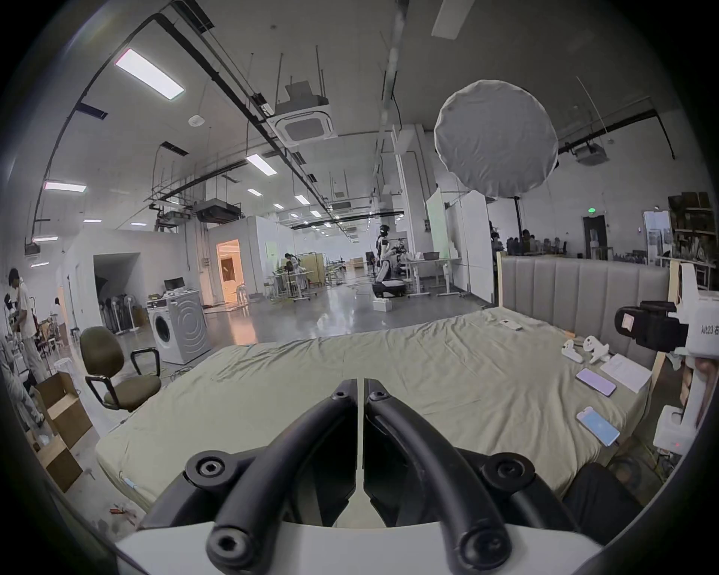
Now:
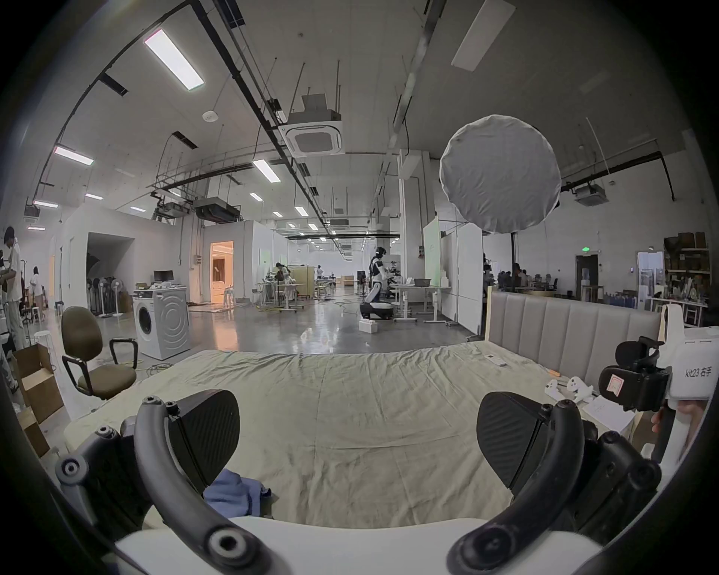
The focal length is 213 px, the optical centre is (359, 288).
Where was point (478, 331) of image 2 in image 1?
[492, 300]
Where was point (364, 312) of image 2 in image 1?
[377, 292]
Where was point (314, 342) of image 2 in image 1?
[331, 327]
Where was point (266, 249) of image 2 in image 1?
[272, 242]
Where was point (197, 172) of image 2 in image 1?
[191, 177]
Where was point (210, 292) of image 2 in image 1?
[222, 292]
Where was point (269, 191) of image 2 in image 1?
[267, 185]
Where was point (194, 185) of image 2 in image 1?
[191, 190]
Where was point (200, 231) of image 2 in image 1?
[204, 234]
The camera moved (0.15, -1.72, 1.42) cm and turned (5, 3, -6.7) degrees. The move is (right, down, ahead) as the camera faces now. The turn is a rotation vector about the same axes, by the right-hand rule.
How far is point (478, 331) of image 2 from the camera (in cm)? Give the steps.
Same point in image 1: (492, 300)
Lens distortion: too large to triangulate
Depth: about 281.9 cm
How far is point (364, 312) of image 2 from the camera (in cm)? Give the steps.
Same point in image 1: (377, 292)
Lens distortion: small
Without the rotation = (377, 292) rotated by (-5, -3, 6.7) degrees = (364, 312)
Disparity in x = 364 - 364 = 0 px, too small to triangulate
Depth: about 447.7 cm
